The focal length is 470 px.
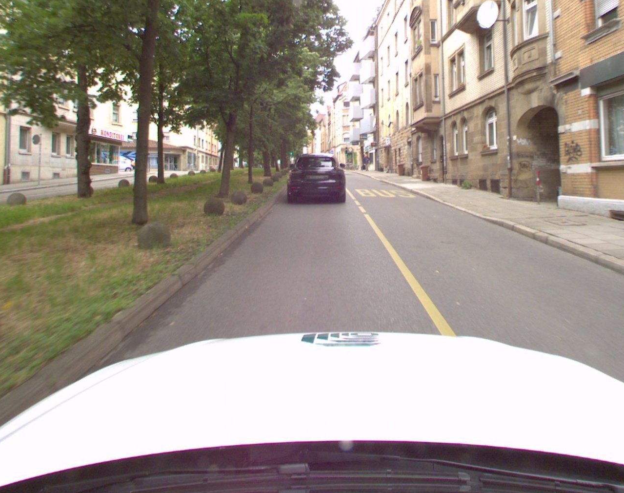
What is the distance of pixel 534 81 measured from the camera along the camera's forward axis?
13.6 metres

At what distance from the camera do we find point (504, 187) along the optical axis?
16.8m

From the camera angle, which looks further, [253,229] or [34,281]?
[253,229]

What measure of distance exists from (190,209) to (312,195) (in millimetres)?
4337

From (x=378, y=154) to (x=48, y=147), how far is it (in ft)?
99.8

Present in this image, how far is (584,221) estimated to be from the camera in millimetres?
10029

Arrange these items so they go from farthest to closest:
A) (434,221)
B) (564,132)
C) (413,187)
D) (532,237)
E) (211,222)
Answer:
(413,187) > (564,132) > (434,221) > (211,222) > (532,237)

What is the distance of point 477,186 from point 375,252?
13565mm

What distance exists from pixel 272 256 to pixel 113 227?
355 cm

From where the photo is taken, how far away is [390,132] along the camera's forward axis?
43.2 m

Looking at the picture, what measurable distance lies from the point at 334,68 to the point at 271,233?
23.9 metres

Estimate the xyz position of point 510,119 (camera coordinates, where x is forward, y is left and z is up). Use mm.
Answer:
(15857, -7042, 4387)

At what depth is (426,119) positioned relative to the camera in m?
24.7

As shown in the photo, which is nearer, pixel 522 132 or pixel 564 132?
pixel 564 132

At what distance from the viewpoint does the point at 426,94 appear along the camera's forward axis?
24558mm

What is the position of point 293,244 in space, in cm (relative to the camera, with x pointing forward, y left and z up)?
(854, 30, 6)

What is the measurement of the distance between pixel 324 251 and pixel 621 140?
814 cm

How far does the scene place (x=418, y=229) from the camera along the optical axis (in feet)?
32.8

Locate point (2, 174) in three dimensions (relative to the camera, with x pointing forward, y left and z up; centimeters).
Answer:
(2764, 1760, 420)

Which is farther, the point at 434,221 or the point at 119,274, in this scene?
the point at 434,221

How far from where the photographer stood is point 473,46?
1882 centimetres

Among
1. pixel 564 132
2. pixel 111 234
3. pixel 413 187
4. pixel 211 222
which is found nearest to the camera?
pixel 111 234

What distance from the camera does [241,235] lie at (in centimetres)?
964
